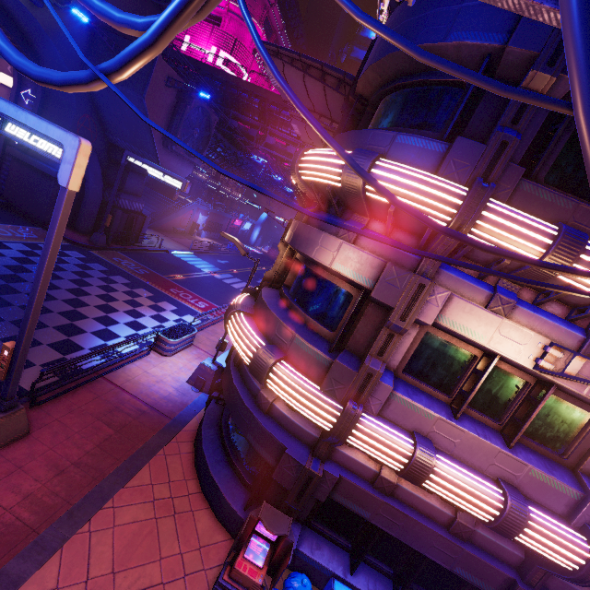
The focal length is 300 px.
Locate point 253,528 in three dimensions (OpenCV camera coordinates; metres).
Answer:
(-0.93, 5.16, 6.51)

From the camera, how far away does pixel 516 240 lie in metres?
4.98

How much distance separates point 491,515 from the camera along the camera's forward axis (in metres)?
5.61

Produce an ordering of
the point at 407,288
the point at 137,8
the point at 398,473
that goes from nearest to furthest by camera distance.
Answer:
the point at 407,288, the point at 398,473, the point at 137,8

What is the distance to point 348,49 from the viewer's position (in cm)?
6500

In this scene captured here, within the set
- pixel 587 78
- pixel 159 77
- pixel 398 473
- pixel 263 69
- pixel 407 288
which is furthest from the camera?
pixel 263 69

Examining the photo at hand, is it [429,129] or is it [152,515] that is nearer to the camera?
[429,129]

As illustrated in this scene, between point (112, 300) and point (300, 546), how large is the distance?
1458 centimetres

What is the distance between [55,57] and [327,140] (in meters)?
25.3

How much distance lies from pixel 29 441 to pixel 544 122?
13382 millimetres

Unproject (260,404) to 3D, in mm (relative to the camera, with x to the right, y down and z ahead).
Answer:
(-889, 2811, 7590)

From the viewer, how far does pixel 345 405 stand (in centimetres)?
604

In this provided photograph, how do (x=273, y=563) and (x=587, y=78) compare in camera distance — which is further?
(x=273, y=563)

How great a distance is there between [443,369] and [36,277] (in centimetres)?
907

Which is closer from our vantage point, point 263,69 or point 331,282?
point 331,282

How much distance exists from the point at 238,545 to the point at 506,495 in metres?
5.46

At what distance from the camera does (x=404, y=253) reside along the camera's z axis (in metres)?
6.16

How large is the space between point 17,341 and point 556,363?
11.1 m

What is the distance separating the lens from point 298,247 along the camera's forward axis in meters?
7.35

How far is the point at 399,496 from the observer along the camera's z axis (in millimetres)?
6789

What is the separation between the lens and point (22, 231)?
18.9 m

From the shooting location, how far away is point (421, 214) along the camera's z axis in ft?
8.93

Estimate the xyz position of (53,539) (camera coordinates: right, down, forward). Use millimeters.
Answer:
(-4778, 4832, 5824)
